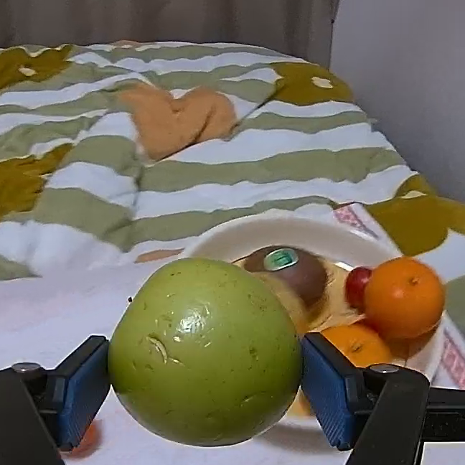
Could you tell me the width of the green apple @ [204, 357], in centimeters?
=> 4.9 centimetres
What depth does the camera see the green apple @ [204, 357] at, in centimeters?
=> 12.5 centimetres
